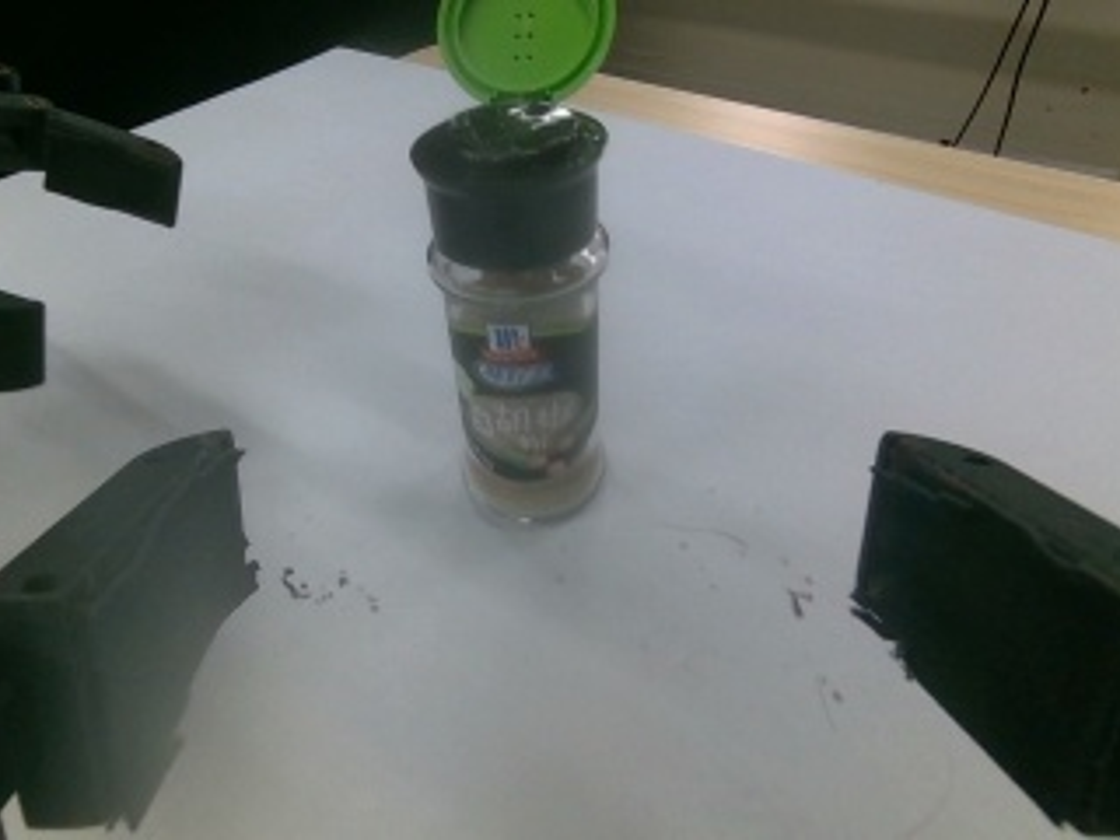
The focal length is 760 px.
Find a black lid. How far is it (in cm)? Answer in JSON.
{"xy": [505, 159], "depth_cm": 14.9}
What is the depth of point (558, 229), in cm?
15.7
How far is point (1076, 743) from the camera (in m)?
0.067
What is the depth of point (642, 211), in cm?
34.0
